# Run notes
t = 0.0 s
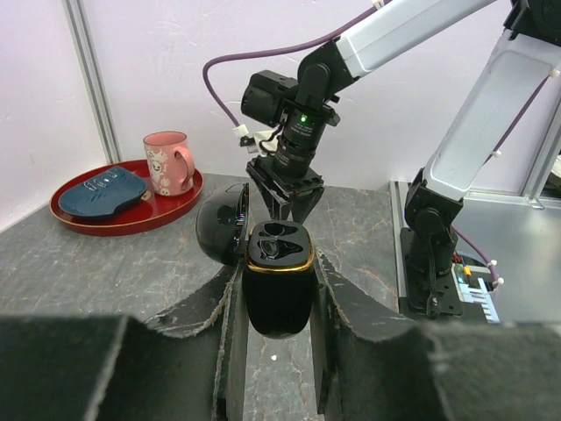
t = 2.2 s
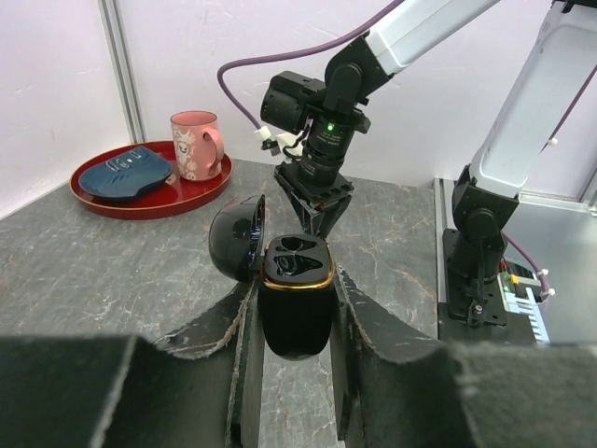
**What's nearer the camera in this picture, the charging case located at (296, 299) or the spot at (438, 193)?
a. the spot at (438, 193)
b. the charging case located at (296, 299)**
b

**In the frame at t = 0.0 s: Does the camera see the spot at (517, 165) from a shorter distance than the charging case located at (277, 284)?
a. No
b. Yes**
a

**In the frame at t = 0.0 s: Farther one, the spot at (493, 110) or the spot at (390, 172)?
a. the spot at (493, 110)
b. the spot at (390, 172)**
b

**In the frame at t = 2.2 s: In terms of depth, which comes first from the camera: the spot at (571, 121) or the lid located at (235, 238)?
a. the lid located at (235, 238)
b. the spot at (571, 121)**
a

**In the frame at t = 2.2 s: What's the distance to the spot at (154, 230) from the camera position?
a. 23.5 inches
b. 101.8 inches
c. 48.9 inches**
a

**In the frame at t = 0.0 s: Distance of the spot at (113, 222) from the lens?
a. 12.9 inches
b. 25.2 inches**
b

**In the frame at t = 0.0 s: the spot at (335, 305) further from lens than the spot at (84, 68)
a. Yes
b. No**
b

